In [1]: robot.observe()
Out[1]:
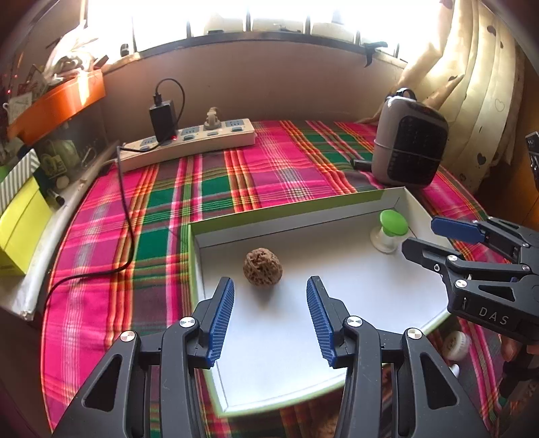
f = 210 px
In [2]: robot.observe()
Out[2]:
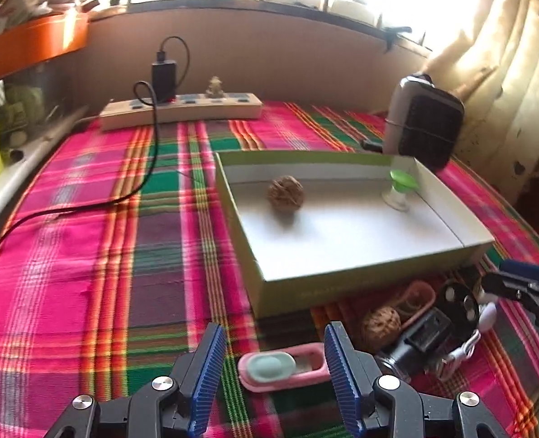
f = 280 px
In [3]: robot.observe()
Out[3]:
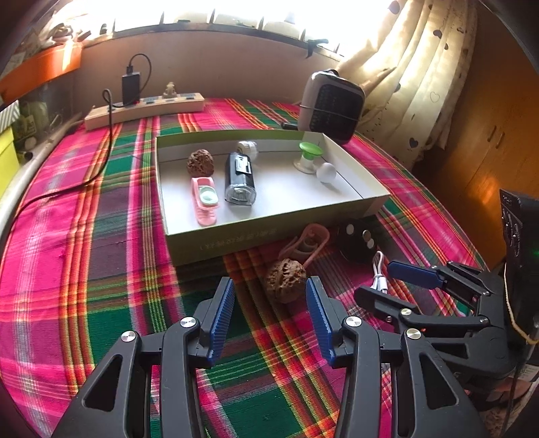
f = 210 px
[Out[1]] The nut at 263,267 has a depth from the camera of 5.9 in.
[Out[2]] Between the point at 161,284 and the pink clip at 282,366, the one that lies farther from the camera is the point at 161,284.
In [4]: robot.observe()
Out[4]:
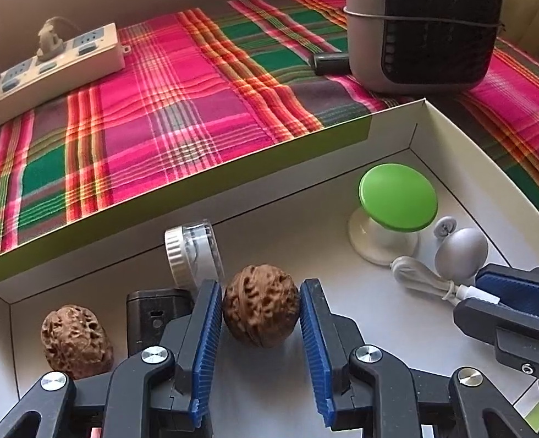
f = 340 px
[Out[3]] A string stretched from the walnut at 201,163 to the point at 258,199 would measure 2.7 in.
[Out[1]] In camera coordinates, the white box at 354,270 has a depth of 6.9 in.
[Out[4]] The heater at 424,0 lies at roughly 6.1 in from the camera.
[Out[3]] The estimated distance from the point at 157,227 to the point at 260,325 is 4.4 in.
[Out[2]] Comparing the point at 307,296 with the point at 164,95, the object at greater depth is the point at 164,95.
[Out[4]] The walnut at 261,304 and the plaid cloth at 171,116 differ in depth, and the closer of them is the walnut.
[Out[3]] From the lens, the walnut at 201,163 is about 7.4 in away.
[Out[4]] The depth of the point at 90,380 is 2.8 in.
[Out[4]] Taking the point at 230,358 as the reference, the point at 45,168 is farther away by 2.7 in.
